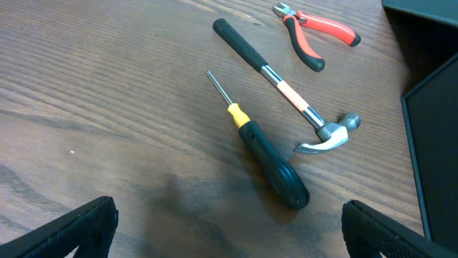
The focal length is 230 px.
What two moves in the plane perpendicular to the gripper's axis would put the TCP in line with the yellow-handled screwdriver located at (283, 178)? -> Right: 1.5 inches; down: 1.4 inches
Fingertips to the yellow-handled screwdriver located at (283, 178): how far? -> 3.3 inches
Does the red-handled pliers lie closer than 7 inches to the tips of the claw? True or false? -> False
